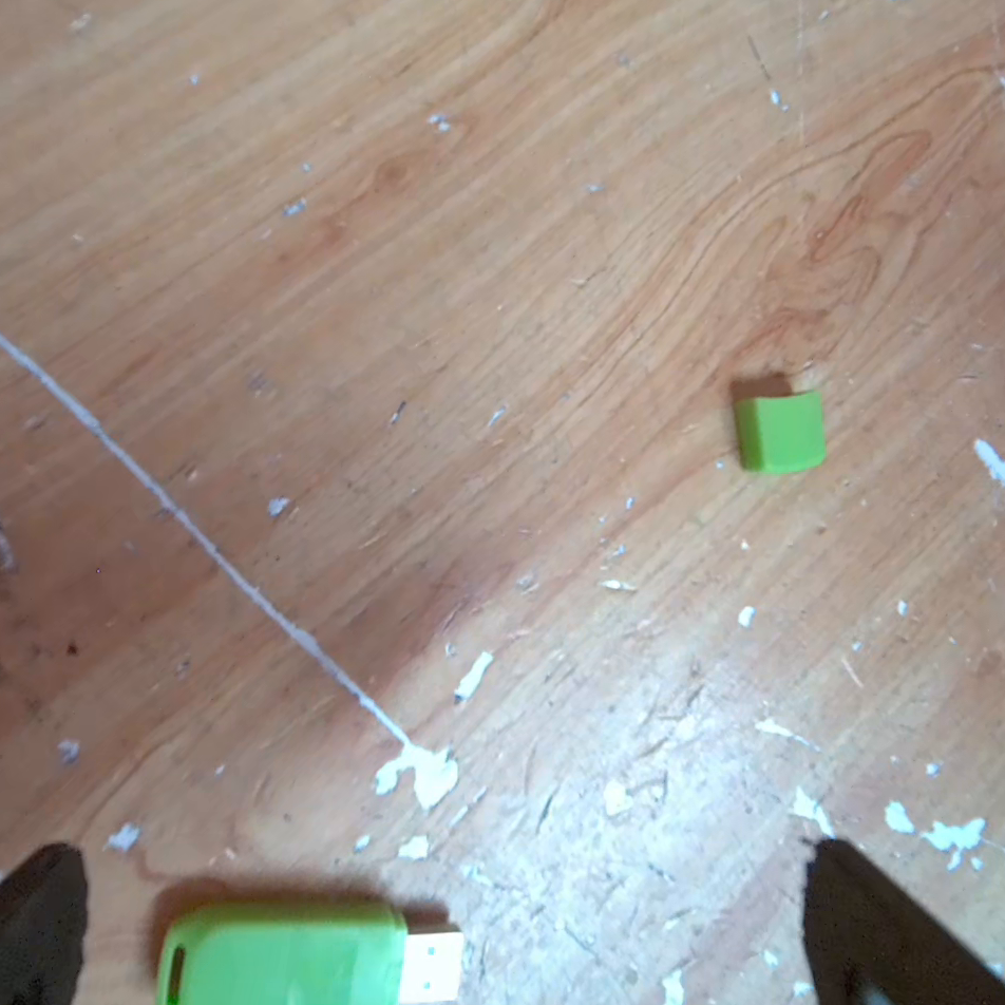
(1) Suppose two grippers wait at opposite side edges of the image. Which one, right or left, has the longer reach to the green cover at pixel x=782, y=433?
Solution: left
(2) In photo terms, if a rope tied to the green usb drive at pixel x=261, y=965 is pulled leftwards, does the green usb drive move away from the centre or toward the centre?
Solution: away from the centre
